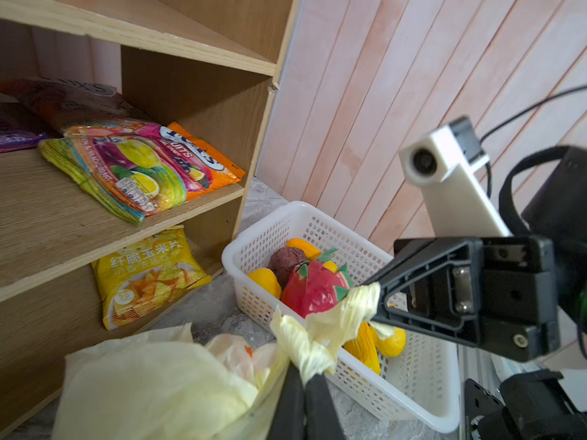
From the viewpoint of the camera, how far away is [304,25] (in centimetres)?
65.1

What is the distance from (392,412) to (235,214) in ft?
1.09

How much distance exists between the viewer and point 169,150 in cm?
29.4

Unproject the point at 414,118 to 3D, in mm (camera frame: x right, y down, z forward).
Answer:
(291, -226, 583)

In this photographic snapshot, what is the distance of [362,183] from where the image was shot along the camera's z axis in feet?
2.27

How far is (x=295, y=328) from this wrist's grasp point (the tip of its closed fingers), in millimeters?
14

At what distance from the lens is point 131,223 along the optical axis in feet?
0.78

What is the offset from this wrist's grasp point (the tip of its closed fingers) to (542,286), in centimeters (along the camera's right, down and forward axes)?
(13.9, -1.8, 4.1)

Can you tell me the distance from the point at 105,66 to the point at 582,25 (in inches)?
32.12

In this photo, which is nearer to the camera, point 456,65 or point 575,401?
point 575,401

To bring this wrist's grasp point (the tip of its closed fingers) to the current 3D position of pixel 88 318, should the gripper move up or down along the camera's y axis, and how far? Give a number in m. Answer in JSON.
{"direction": "down", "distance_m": 0.058}

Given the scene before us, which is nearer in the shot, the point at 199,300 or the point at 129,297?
the point at 129,297

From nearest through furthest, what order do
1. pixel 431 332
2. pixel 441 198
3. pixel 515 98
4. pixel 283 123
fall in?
1. pixel 431 332
2. pixel 441 198
3. pixel 515 98
4. pixel 283 123

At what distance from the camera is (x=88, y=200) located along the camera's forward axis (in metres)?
0.24

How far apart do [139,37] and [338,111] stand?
1.915 feet

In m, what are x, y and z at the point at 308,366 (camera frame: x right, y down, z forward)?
(0.005, 0.046, 0.081)

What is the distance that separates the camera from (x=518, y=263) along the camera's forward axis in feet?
0.47

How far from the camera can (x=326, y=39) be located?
63.4cm

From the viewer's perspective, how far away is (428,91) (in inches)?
21.85

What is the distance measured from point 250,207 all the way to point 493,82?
589mm

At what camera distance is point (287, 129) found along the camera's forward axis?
0.76 meters

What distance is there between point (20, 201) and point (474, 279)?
0.35 meters

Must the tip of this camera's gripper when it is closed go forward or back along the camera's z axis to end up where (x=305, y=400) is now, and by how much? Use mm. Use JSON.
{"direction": "back", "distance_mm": 22}

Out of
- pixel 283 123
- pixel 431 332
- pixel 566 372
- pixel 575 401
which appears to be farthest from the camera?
pixel 283 123

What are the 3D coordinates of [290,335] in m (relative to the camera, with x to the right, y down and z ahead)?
(-0.001, 0.041, 0.091)

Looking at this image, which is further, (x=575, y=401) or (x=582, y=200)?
(x=575, y=401)

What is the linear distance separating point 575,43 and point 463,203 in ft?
1.77
